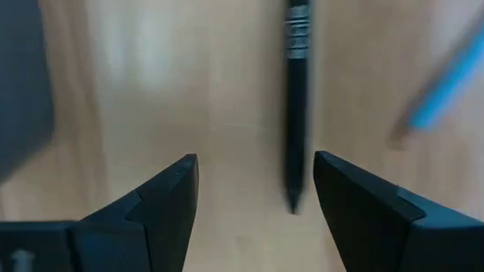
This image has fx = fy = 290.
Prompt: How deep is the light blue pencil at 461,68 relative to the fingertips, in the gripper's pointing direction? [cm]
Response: Looks like 1.8 cm.

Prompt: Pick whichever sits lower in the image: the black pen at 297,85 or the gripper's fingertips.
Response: In the image, the gripper's fingertips appear lower than the black pen at 297,85.

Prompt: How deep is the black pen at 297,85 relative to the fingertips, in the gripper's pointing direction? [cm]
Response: Looks like 1.3 cm.

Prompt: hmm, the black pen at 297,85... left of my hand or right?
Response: I'm going with right.

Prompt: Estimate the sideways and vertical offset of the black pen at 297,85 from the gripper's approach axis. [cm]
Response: The in-plane displacement from the gripper axis to the black pen at 297,85 amounts to 1.7 cm to the right and 2.8 cm up.

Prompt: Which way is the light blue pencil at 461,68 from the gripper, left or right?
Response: Pretty sure it's right.

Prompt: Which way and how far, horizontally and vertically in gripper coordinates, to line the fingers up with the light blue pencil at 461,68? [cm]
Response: Shift 8.4 cm to the right and 3.4 cm up.

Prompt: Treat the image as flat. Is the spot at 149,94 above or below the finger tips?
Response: The spot at 149,94 appears above the finger tips in the image.

